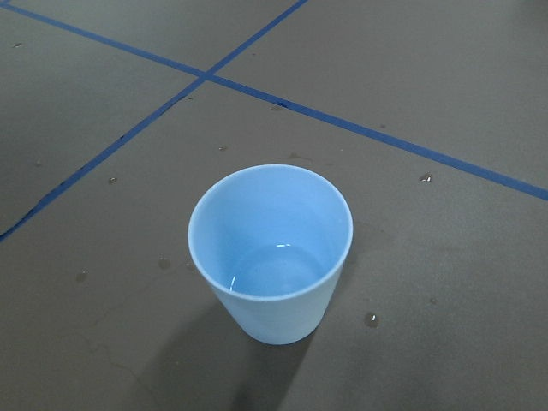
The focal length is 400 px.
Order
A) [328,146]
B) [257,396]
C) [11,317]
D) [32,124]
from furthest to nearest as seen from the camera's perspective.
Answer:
[32,124]
[328,146]
[11,317]
[257,396]

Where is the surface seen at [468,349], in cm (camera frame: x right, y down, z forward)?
(10.9, 8.2, 22.1)

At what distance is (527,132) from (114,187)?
13.51 inches

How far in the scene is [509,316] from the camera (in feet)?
0.759

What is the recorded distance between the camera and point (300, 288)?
0.823 ft

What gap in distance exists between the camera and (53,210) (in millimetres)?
310

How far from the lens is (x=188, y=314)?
0.247 meters

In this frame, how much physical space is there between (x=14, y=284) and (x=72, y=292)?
4.5 centimetres

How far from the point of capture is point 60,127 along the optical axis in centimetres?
37.7

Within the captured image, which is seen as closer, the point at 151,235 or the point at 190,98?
the point at 151,235

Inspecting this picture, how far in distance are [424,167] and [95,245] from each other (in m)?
0.255

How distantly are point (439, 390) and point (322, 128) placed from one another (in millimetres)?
220

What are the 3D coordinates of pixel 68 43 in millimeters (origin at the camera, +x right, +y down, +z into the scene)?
(-252, -197, 482)

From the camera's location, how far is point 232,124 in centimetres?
36.0

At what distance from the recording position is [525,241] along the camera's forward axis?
0.262 m

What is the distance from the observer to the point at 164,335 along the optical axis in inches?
9.43

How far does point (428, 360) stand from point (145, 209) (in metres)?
0.219

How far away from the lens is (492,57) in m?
0.397

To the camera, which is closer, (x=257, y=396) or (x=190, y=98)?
(x=257, y=396)

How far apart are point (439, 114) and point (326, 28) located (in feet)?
0.608

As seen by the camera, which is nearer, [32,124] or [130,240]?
[130,240]

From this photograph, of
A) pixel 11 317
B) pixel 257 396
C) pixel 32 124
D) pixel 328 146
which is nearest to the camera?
pixel 257 396

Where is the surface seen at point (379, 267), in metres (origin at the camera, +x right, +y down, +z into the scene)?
(0.069, 0.042, 0.258)
